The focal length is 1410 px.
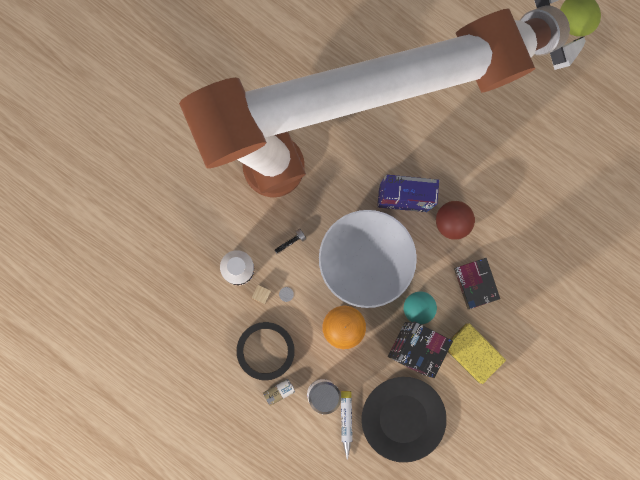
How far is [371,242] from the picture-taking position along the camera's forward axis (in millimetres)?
2432

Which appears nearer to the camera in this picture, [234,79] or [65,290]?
[234,79]

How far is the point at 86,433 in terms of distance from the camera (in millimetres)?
2402

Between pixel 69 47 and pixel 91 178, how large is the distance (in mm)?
232

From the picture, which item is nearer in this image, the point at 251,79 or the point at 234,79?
the point at 234,79

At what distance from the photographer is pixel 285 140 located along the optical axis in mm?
2303

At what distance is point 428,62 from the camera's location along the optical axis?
6.026 ft

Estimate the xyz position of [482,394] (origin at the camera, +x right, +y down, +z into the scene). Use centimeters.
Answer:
(28.0, 26.6, 242.5)

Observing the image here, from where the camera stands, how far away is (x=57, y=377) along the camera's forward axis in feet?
7.896

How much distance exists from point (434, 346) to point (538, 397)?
0.294 m

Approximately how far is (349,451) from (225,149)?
2.805ft

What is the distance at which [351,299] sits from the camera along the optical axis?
7.852 ft

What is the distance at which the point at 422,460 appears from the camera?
2415mm

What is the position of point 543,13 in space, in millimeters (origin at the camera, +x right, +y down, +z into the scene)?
(320, -324, 2017)

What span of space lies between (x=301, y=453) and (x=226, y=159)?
2.682ft

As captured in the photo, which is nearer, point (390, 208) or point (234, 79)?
point (234, 79)

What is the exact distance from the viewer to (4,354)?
240.7 cm
